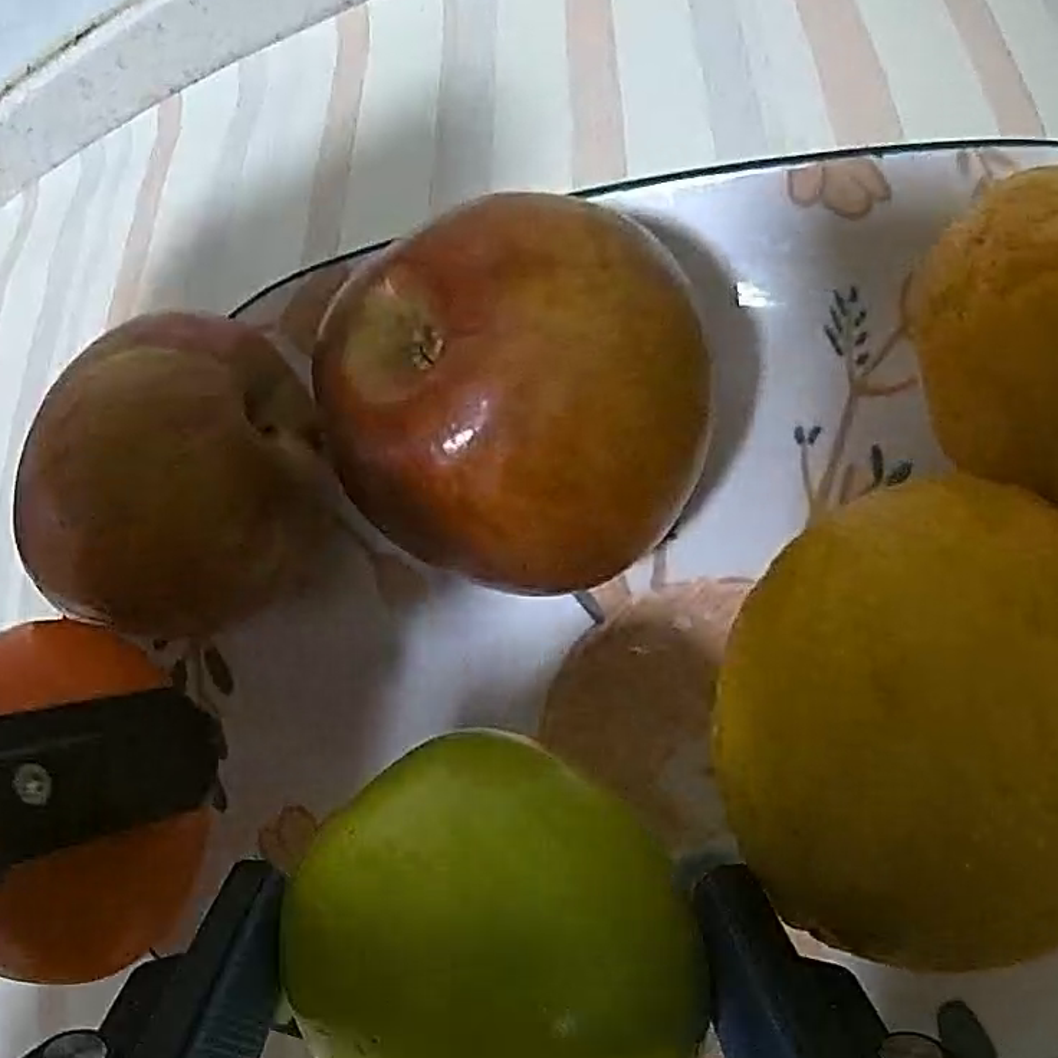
Work out how far the flowered plate at column 626, row 692 is from the red apple at column 513, row 367. Reply in plain English.
The direct distance between the flowered plate at column 626, row 692 and the red apple at column 513, row 367 works out to 6.7 centimetres.
Can I get the width of the red apple at column 513, row 367? Reply in plain English.
A gripper closing on the red apple at column 513, row 367 needs an opening of about 6.0 centimetres.
Which is nearer in depth, the green apple at column 490, row 945 or the flowered plate? Reply in plain English.
For the green apple at column 490, row 945 versus the flowered plate, closer to the camera is the green apple.
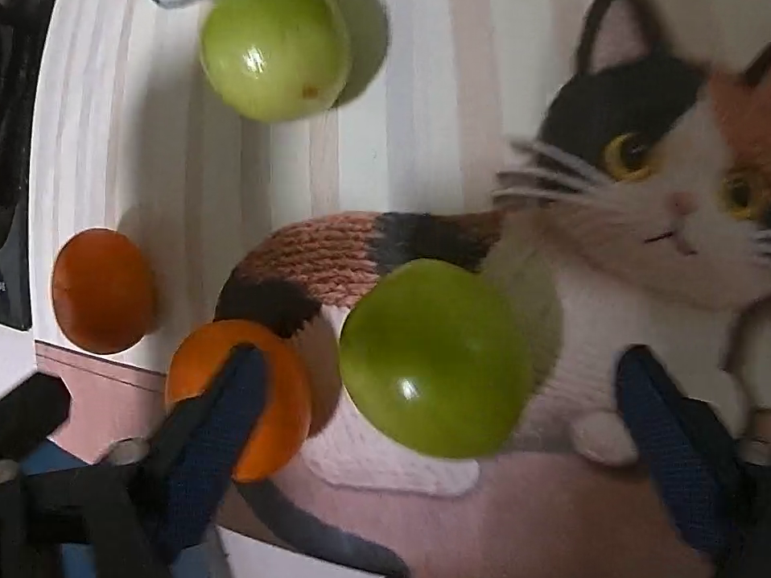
Can I get the width of the green apple at column 436, row 367? Reply in plain English.
A gripper closing on the green apple at column 436, row 367 needs an opening of about 5.6 centimetres.
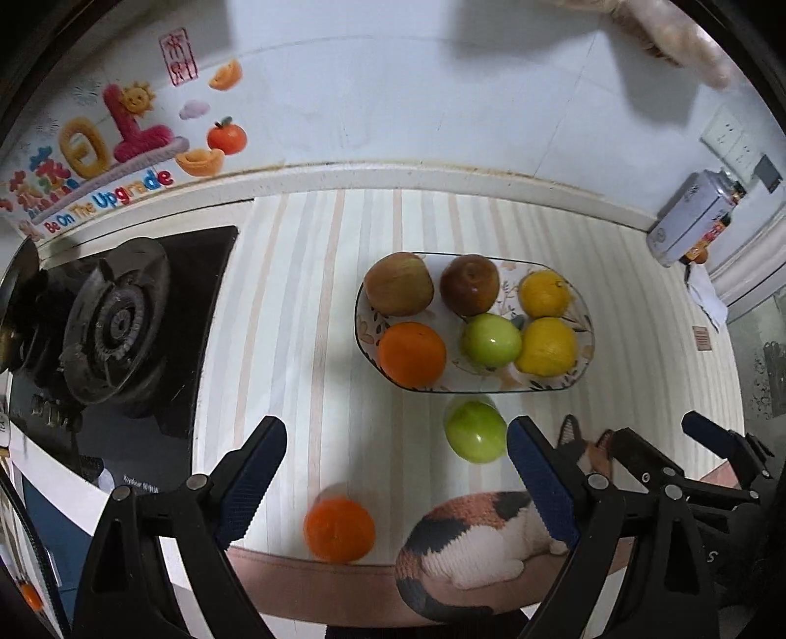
Can I get the width of the orange at column 410, row 353? Reply in plain English.
A gripper closing on the orange at column 410, row 353 needs an opening of about 6.2 centimetres.
